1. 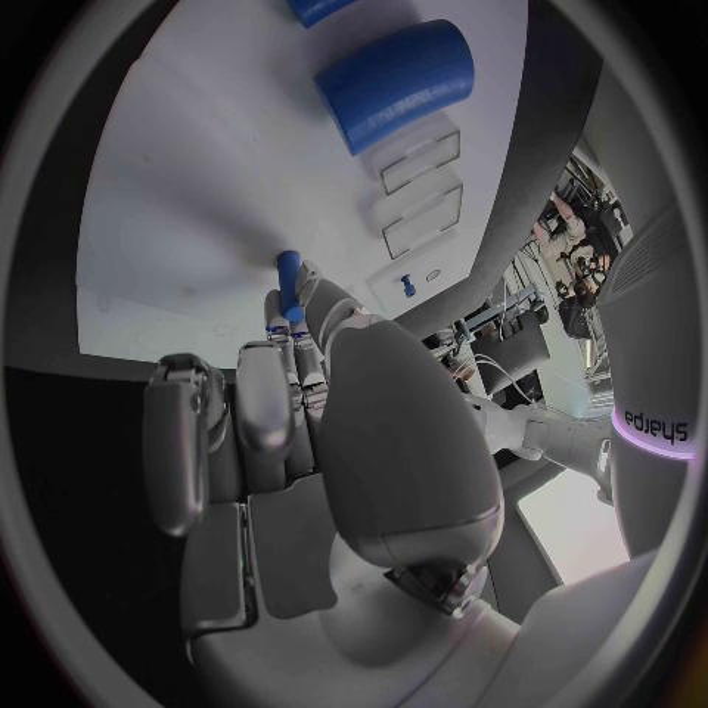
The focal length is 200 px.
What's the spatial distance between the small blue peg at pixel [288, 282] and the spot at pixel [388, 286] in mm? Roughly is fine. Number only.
141

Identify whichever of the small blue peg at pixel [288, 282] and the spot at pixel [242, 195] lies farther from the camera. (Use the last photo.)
small blue peg at pixel [288, 282]

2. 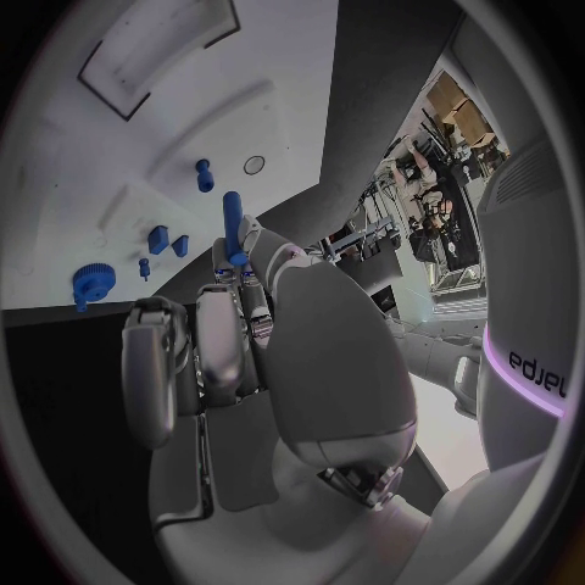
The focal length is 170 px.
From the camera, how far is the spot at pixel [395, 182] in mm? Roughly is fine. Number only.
2241

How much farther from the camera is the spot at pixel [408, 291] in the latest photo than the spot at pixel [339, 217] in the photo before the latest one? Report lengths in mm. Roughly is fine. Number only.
2688

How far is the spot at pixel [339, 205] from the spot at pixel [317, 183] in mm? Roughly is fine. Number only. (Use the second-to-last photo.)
23

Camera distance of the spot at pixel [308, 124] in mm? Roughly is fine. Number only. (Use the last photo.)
128

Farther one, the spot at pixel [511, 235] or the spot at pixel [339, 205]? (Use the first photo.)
spot at pixel [511, 235]

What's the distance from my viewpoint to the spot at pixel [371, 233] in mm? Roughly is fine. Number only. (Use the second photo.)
1293

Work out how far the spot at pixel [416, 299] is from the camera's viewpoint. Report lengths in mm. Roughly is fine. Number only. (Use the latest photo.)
2807

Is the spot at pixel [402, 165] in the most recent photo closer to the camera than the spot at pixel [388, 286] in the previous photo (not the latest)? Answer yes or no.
no

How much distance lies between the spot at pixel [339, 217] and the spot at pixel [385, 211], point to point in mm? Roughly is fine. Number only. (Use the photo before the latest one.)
32

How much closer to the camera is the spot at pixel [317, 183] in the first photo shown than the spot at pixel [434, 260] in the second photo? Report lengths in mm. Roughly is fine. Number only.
2145

